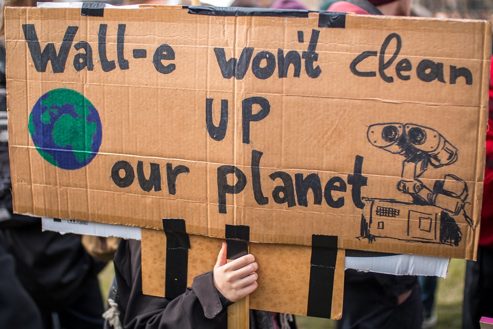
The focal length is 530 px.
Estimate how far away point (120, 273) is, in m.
1.067
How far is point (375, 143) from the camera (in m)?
0.837
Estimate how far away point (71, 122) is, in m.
0.931
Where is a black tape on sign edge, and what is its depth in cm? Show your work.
Location: (245, 12)
Opposite edges: (183, 6), (307, 14)
Apparent size = sqrt((307 - 183)^2 + (14 - 6)^2) = 124 px
Actual size ≈ 20.0 cm
Depth = focal length * actual size / apparent size = 530 * 20.0 / 124 = 85.5 cm
